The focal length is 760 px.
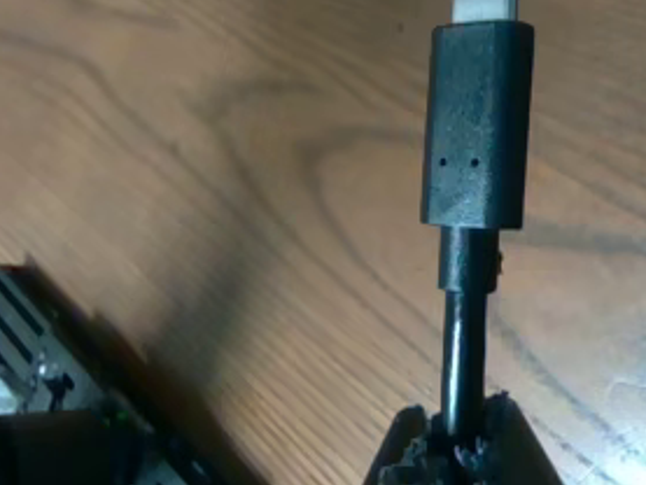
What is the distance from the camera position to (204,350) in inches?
16.70

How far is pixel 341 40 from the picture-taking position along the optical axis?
1.248 ft

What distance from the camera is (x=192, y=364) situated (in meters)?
0.429

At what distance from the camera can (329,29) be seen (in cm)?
38.7

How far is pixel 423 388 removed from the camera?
323 millimetres

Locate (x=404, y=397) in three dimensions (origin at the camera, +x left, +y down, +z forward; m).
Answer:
(-0.036, 0.067, 0.330)

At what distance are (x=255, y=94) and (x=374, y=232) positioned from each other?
0.120m

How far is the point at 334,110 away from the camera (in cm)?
37.9

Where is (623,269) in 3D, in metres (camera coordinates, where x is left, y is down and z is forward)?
(-0.111, 0.010, 0.267)

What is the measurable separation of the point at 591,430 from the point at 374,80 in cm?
18.8

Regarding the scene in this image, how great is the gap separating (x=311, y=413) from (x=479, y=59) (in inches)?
11.61

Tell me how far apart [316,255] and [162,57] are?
0.632 ft

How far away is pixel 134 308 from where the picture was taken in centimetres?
47.2

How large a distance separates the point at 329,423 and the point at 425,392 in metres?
0.056

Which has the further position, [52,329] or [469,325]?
[52,329]

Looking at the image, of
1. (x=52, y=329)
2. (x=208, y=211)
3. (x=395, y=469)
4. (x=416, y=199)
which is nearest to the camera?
(x=395, y=469)

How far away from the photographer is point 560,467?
0.276 meters

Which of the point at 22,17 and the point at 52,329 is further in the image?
the point at 22,17

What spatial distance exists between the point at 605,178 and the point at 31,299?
386 millimetres

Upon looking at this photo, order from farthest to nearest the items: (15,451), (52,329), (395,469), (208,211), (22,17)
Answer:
(22,17), (52,329), (208,211), (15,451), (395,469)

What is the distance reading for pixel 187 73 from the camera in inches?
18.34

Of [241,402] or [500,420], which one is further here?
[241,402]

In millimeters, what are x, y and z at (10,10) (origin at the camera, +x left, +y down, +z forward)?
(248, -188, 640)
